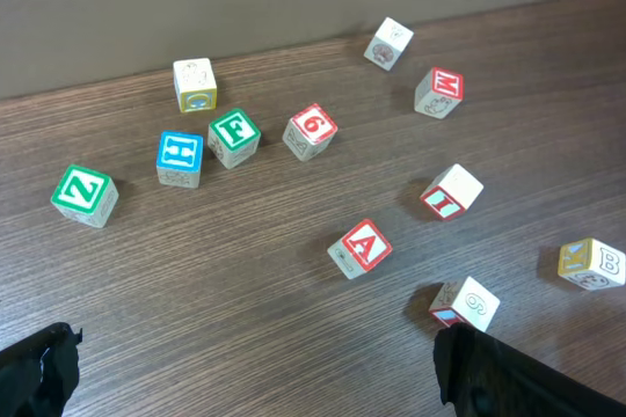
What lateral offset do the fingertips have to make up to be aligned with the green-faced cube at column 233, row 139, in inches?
Left by 0.9in
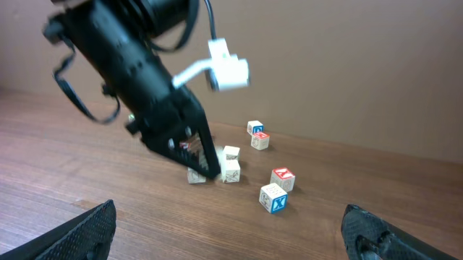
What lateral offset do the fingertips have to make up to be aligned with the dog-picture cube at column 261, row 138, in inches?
Right by 2.7in
